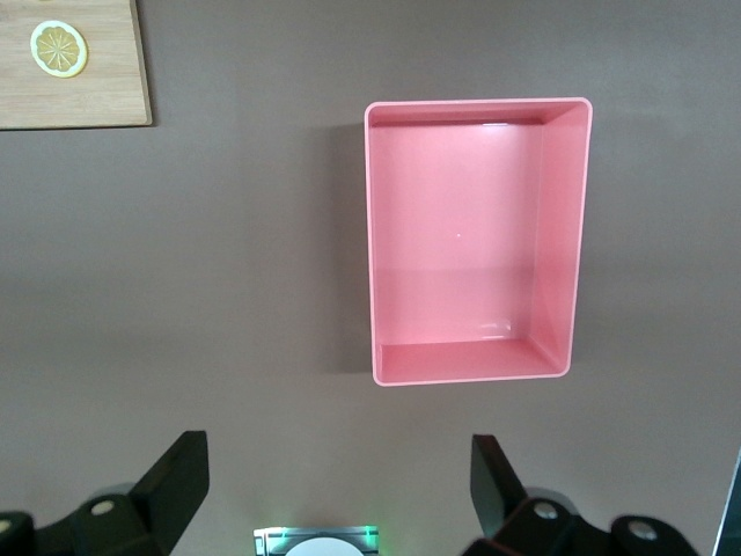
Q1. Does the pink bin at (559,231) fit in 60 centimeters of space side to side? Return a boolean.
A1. true

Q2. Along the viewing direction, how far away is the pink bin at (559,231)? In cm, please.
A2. 54.5 centimeters.

